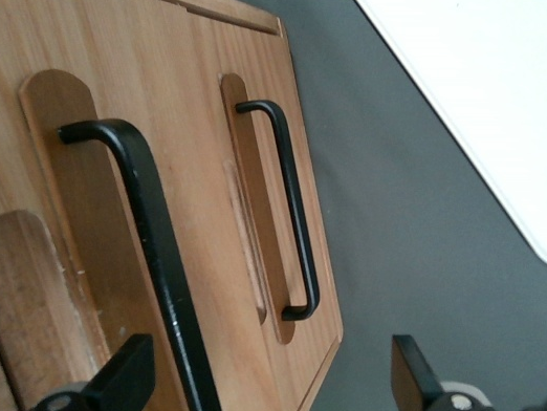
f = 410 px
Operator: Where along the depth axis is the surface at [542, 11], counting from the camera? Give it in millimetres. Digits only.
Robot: 301
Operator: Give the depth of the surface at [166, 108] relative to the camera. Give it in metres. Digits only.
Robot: 0.221
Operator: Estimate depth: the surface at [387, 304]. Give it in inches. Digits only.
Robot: 16.8
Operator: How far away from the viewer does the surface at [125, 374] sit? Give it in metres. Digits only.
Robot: 0.119
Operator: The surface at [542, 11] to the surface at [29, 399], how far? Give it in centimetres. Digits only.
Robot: 40.0
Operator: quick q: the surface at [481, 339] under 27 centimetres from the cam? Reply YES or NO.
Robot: NO
